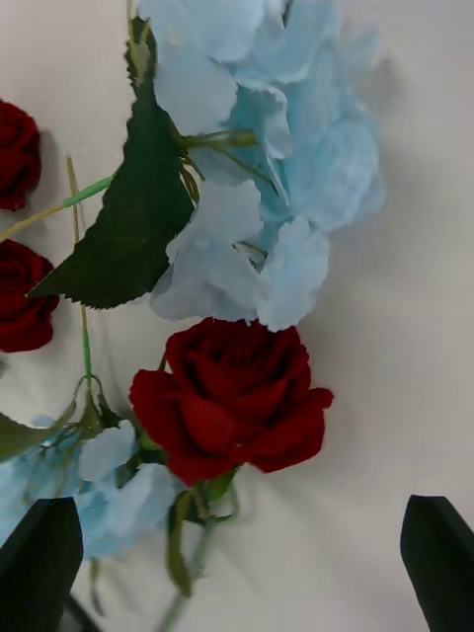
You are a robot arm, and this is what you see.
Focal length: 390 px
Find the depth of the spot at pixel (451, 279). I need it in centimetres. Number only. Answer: 16.6
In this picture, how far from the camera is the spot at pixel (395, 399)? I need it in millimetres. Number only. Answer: 188
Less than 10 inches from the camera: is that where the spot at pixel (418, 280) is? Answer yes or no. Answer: yes
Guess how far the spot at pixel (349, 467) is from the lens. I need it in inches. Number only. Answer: 8.2
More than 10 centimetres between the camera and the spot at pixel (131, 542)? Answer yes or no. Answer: yes
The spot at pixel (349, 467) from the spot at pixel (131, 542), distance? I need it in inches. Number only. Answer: 5.6
